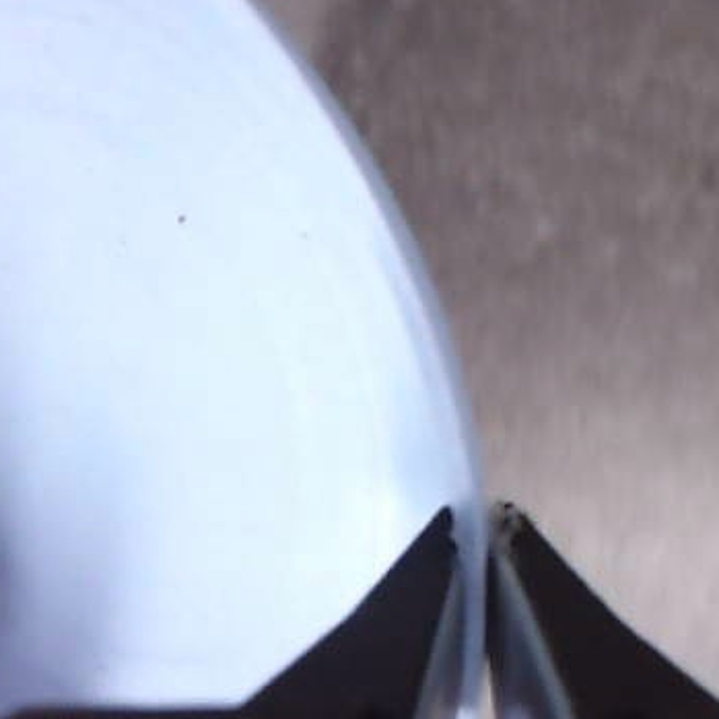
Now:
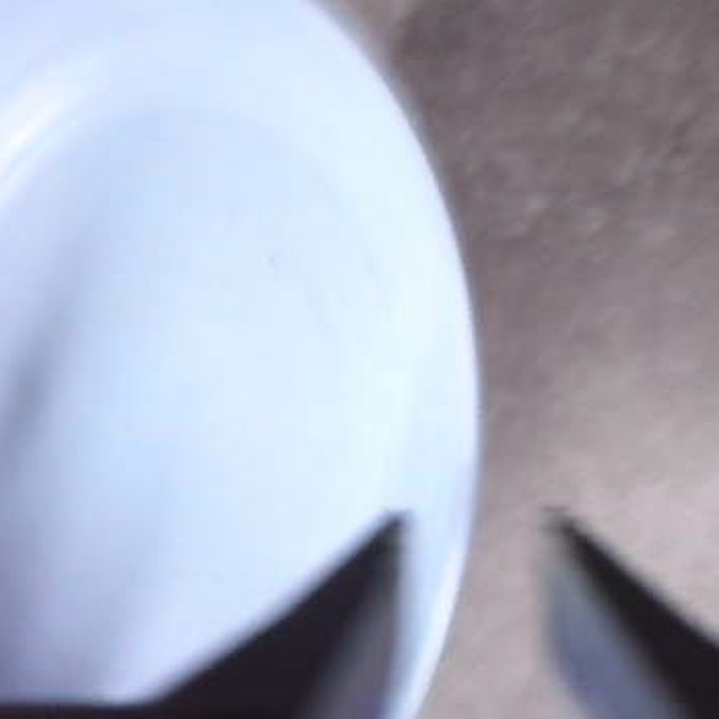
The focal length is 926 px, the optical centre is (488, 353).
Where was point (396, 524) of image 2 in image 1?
on the gripper
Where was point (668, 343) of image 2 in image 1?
[681, 390]
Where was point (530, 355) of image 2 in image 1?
[529, 392]
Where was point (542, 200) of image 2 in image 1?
[554, 226]
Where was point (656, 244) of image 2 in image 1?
[675, 283]
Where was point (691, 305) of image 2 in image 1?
[708, 353]
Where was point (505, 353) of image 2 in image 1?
[502, 387]
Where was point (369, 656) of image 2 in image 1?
on the gripper
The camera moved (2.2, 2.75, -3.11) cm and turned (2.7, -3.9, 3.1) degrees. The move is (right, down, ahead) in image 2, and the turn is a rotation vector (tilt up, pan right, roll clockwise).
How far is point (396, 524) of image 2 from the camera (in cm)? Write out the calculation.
In image 1: it moves with the camera, so can't triangulate
Estimated depth ≈ 12.5 cm
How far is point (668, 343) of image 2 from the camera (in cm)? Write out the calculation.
In image 1: (681, 390)
Lens distortion: small
Without the rotation = (681, 390) rotated by (-2.7, 3.9, -3.1) degrees = (751, 422)
Parallax in x = 751 − 668 = 83 px
Pixels from centre = 751 − 488 = 263 px
Depth = (focal length × move right − pixels from centre × move ahead) / parallax = (926 × 2.2 − 263 × (-3.11)) / 83 = (2037.2 − (-817.93)) / 83 = 2855.13 / 83 = 34.4 cm
